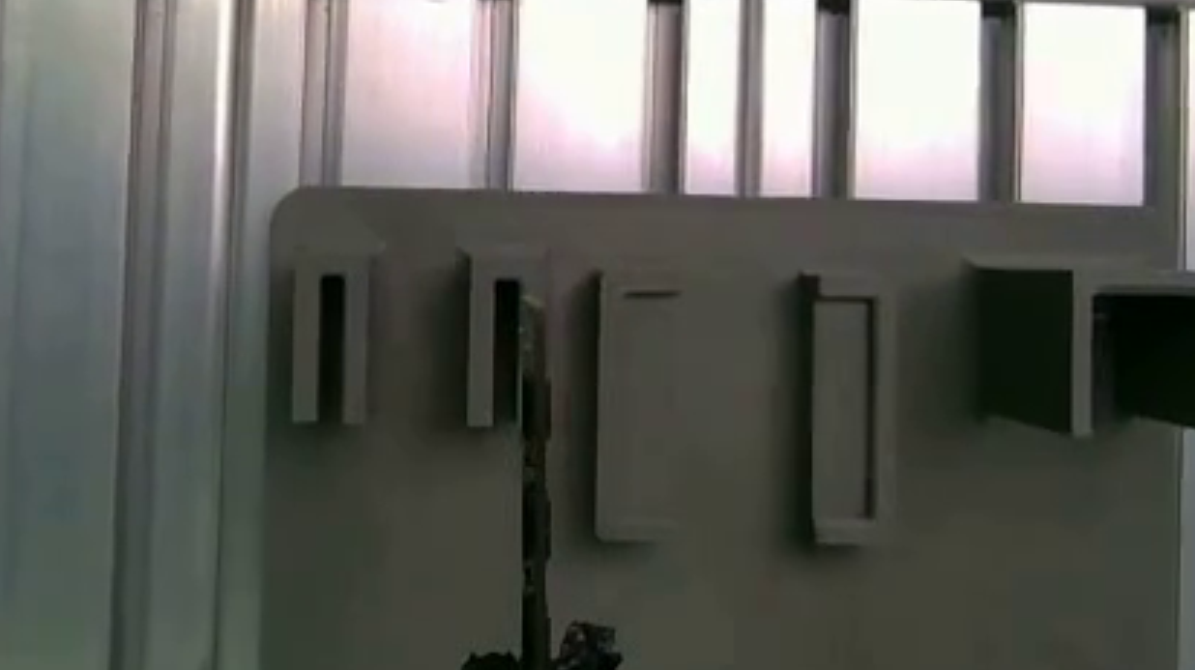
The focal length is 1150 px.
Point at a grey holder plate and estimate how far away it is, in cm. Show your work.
Pixel: (865, 578)
Edge pixels: (269, 527), (1176, 550)
Size in the image = √((1176 − 269)² + (550 − 527)²) = 907 px
Physical size ≈ 20.6 cm
Distance from the camera = focal length × physical size / size in the image = 1150 × 20.6 / 907 = 26.1 cm
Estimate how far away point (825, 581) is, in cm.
25.7
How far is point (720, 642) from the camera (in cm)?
25.7
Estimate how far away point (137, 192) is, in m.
0.264
